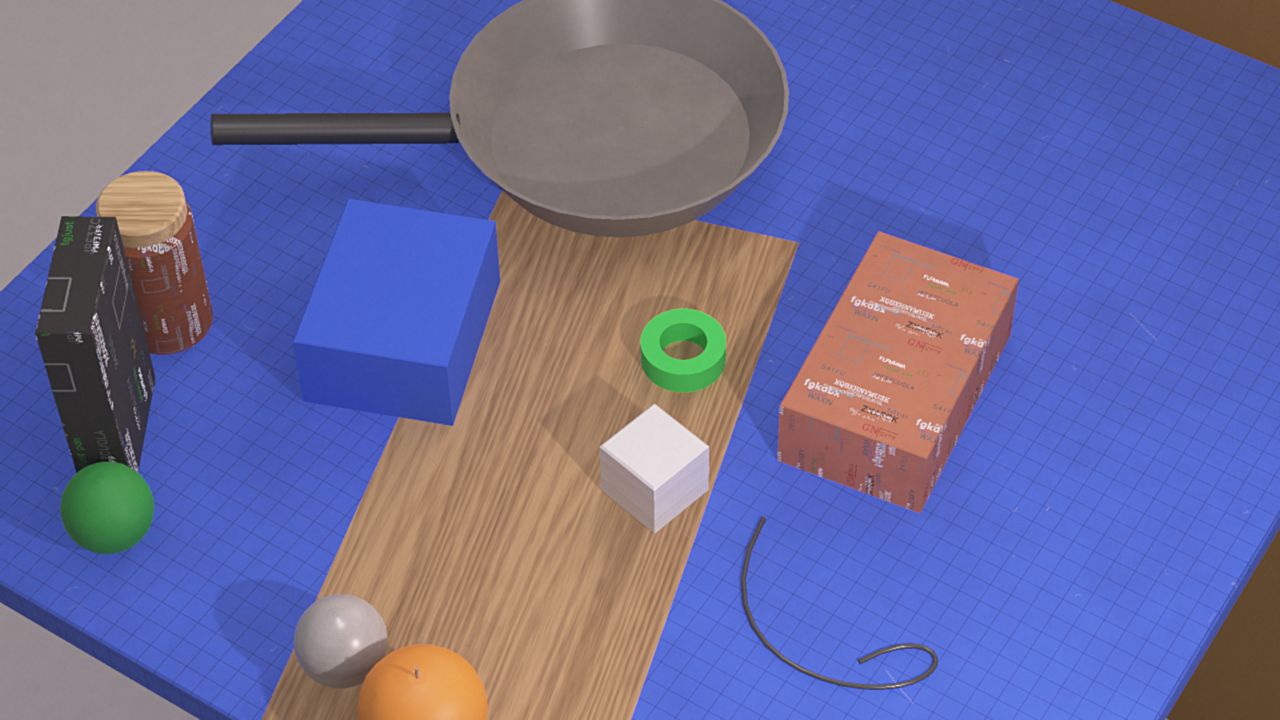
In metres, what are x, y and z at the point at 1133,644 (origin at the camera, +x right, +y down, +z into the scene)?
(0.304, 0.175, 1.626)

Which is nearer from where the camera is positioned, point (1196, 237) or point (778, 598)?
point (778, 598)

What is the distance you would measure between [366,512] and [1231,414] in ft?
1.87

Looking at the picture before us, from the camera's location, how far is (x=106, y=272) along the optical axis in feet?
5.31

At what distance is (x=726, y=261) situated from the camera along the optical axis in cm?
182.7

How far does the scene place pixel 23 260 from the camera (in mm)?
2994

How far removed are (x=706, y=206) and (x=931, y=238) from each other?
0.522 ft

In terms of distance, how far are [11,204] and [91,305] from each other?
4.959ft

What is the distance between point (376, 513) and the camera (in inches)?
66.74

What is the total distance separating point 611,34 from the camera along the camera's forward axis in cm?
195.6

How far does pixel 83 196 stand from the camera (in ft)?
10.02

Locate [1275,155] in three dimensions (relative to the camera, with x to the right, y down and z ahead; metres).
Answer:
(0.453, -0.146, 1.885)

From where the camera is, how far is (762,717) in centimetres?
159.6

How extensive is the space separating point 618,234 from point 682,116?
126mm

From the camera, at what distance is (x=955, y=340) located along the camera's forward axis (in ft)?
5.59

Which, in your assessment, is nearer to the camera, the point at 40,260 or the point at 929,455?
the point at 929,455

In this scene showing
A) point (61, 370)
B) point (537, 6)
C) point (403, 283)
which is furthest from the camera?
point (537, 6)
